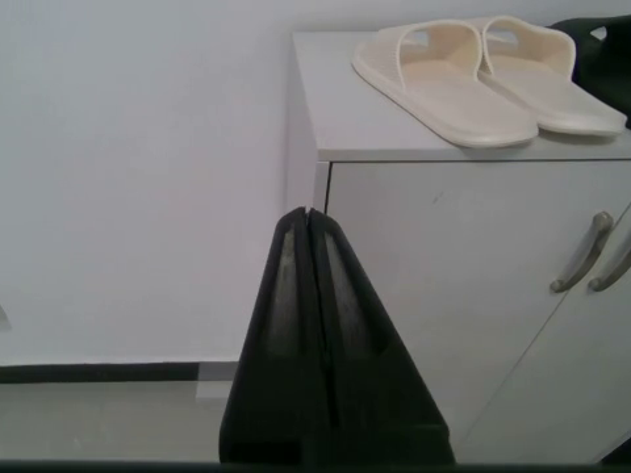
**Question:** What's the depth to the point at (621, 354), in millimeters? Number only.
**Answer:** 442

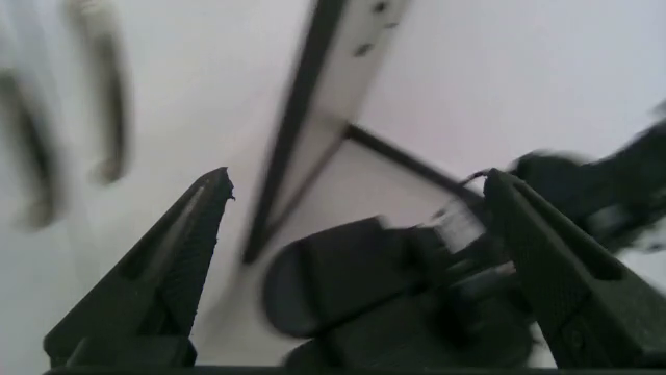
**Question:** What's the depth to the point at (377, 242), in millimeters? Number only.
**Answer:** 350

